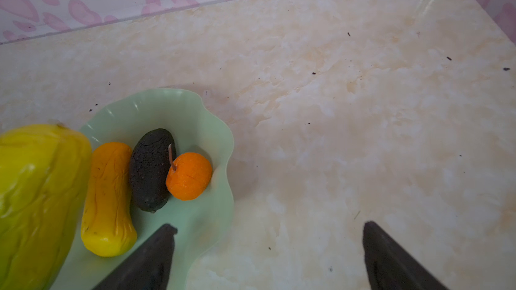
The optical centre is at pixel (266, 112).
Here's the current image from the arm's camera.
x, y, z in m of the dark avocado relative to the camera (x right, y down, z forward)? -0.134, 0.046, 0.238
